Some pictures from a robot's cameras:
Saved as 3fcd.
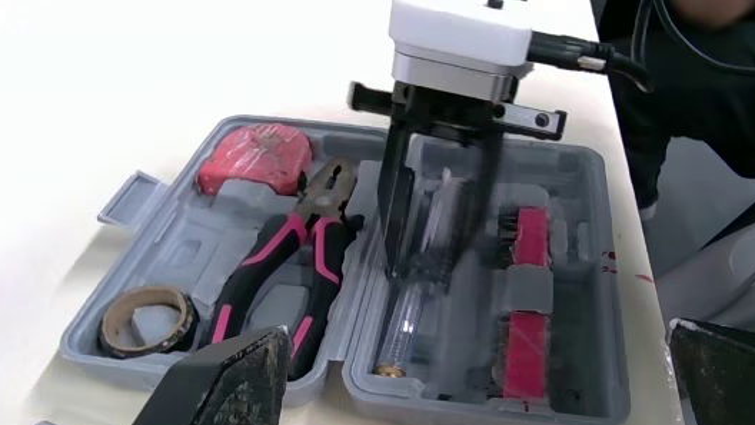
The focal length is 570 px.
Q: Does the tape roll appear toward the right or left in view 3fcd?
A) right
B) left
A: B
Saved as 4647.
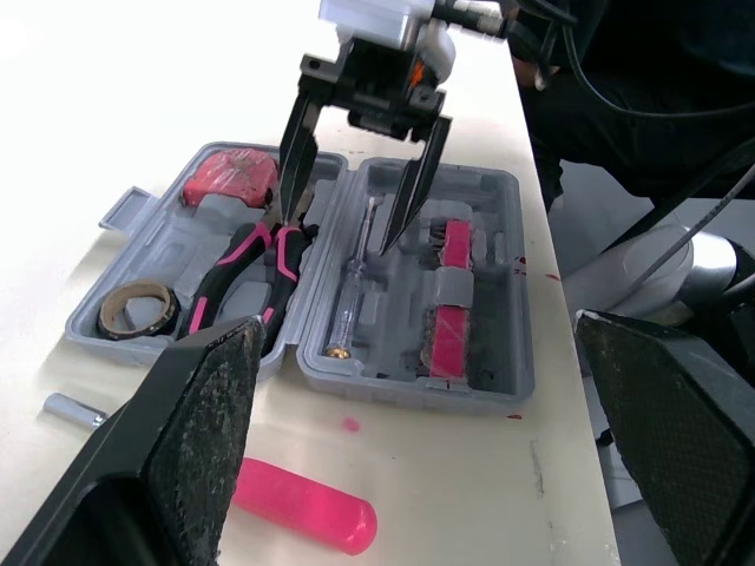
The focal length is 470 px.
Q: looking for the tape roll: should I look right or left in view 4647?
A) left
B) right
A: A
